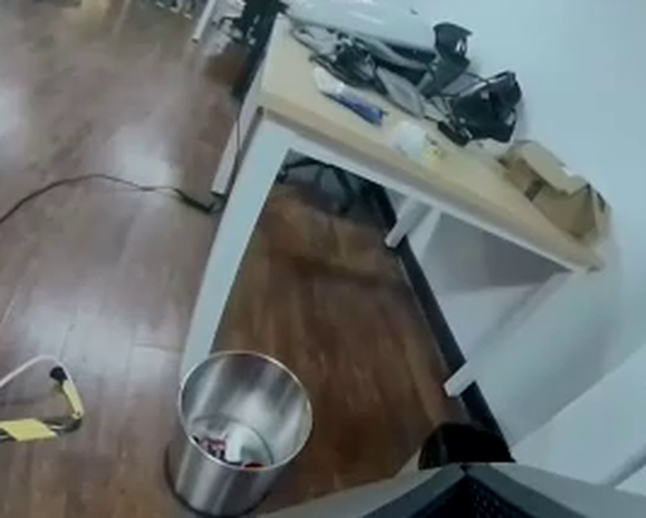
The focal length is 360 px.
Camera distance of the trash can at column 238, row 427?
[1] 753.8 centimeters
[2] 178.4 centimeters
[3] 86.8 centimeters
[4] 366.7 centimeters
[3] 86.8 centimeters
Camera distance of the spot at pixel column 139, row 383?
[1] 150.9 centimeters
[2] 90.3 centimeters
[2] 90.3 centimeters
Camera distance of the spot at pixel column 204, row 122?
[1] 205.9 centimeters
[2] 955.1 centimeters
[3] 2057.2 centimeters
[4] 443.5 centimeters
[1] 205.9 centimeters
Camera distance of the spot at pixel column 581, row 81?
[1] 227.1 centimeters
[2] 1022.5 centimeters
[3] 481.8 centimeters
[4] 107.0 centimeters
[4] 107.0 centimeters
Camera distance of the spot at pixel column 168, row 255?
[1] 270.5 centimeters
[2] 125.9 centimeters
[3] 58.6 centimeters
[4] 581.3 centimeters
[2] 125.9 centimeters
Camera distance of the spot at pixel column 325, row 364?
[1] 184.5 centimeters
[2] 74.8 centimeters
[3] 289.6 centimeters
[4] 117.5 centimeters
[4] 117.5 centimeters
